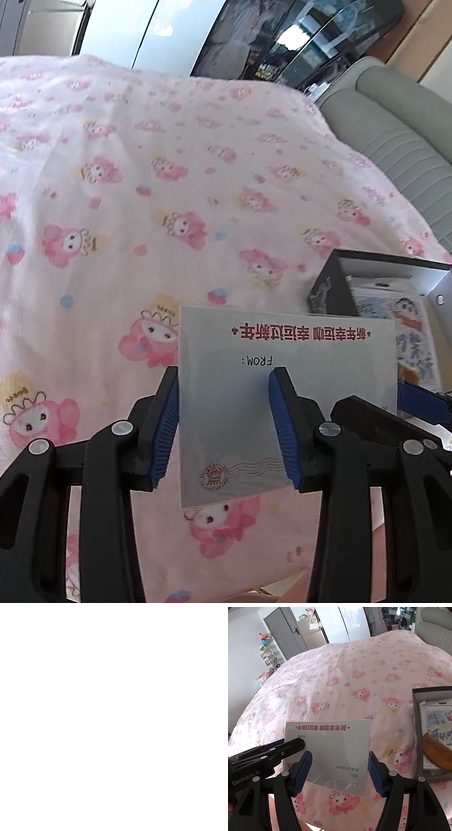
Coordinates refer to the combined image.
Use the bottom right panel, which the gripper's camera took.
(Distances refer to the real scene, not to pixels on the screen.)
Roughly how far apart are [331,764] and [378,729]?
24.4cm

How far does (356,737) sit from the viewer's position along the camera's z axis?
0.116m

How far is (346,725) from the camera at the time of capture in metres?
0.124

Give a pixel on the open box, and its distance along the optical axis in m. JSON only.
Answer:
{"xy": [417, 727], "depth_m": 0.219}

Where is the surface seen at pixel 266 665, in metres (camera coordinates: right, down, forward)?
(-1.843, -1.384, 1.977)

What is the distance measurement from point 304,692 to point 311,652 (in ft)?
2.659

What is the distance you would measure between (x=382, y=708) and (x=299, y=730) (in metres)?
0.318

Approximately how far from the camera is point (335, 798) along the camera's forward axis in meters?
0.223

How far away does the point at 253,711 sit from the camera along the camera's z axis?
67.6cm

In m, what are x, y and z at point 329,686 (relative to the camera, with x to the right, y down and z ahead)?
(-0.056, -0.178, 0.554)

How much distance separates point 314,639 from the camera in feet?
5.425

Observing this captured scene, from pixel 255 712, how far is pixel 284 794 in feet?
2.971

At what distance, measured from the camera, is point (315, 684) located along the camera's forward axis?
60.4cm

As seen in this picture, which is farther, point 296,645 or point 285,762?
point 296,645

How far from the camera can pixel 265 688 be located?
914 millimetres

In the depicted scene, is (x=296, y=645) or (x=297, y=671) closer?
(x=297, y=671)

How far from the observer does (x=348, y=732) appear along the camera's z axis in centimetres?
12.1

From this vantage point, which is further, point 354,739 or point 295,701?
point 295,701

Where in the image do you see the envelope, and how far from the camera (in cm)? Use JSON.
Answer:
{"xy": [332, 750], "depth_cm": 12.3}
